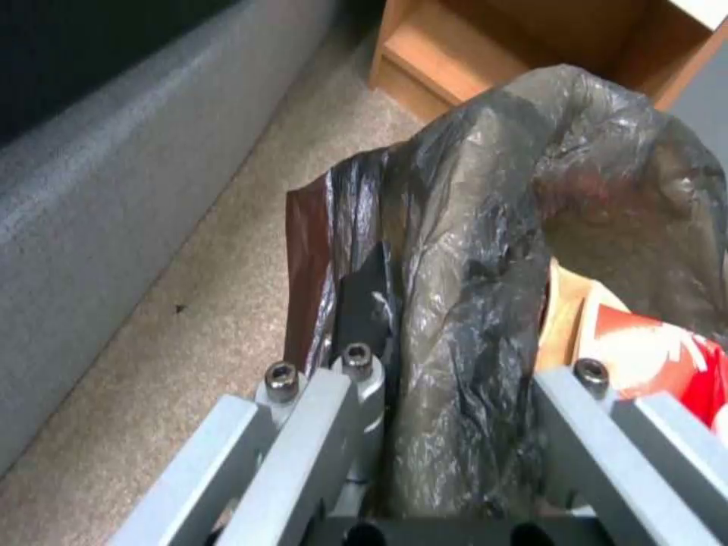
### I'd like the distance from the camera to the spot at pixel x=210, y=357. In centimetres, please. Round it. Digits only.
38

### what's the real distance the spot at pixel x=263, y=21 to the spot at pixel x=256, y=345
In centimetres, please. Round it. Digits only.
26

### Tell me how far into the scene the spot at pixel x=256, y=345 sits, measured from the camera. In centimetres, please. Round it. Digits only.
40

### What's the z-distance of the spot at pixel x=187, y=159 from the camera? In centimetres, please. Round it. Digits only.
36

